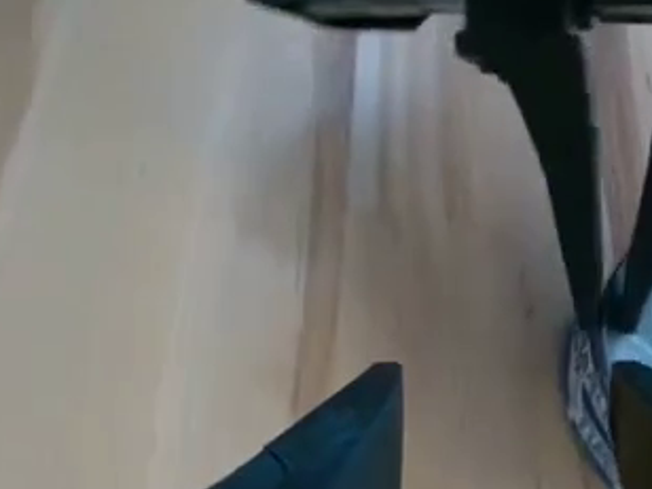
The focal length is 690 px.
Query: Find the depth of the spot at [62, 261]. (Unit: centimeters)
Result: It's 19.4 cm away.
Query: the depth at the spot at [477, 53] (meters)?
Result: It's roughly 0.153 m from the lens.
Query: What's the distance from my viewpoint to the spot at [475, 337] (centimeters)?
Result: Depth: 19.4 cm.
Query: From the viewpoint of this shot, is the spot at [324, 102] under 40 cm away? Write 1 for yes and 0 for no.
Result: 1
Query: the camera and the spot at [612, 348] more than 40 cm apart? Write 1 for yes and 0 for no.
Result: 0
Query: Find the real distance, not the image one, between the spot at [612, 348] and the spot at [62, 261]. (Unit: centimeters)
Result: That's roughly 14.6 cm.
